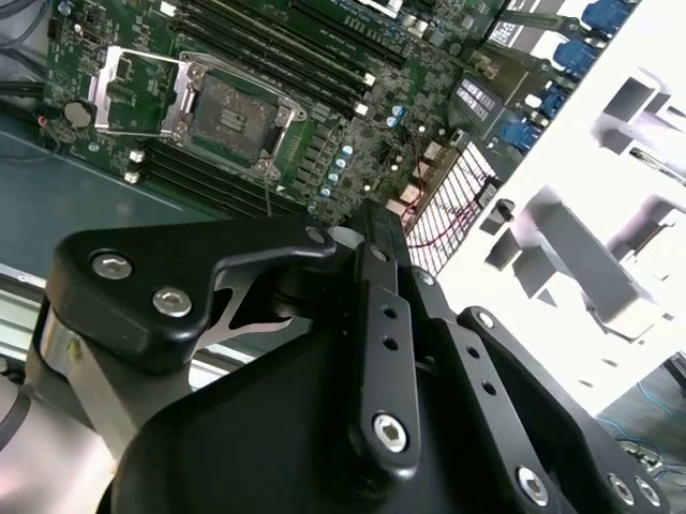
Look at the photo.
Is the point at (602,206) farther from the camera than the point at (496,196)?

Yes

The point at (496,196) and the point at (107,402): distance? In cm, please.

18 cm

Estimate depth: the point at (115,206). In cm, please.

34 cm

Find the distance between the point at (375,320) and the camera. In cm, please.

9 cm

depth from camera for the point at (107,402)
In cm, please.

7 cm

Along the viewing direction, how far away is the point at (309,129)? In cm, please.

34 cm

Is the point at (180,361) out past 10 cm from the camera?

No

